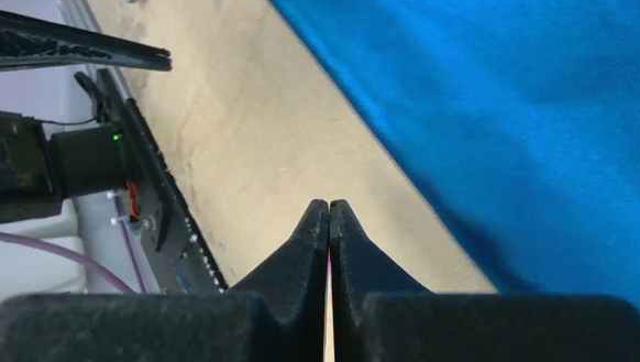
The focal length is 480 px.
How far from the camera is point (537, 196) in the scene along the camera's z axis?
0.14 meters

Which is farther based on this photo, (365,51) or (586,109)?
(365,51)

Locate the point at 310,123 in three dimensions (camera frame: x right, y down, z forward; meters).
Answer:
(-0.004, -0.027, 0.228)

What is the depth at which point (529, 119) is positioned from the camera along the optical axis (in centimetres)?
13.3

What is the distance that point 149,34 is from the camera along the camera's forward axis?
386 millimetres

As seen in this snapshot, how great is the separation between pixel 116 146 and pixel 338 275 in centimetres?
41.3

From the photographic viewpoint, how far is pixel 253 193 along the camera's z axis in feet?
0.96

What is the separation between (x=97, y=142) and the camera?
44.2cm

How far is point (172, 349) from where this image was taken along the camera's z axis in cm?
3.2

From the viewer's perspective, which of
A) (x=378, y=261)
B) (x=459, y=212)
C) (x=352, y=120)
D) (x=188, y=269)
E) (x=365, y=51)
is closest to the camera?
(x=378, y=261)

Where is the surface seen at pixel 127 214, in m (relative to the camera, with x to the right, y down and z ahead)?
(-0.212, 0.036, 0.532)

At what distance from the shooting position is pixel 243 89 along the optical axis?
27.6 cm

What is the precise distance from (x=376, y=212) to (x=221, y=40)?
151 mm

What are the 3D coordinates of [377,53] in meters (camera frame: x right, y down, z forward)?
(0.022, -0.048, 0.176)

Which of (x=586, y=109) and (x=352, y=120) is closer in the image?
(x=586, y=109)

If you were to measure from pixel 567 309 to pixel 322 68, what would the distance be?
0.607 ft

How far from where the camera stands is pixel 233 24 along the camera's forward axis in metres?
0.27

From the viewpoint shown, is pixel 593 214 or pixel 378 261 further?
pixel 593 214

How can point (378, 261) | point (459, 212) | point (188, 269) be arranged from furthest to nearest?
point (188, 269) > point (459, 212) > point (378, 261)

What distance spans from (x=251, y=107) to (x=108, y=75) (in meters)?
0.28

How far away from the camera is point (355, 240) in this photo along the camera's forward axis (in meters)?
0.11

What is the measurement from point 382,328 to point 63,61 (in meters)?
0.16
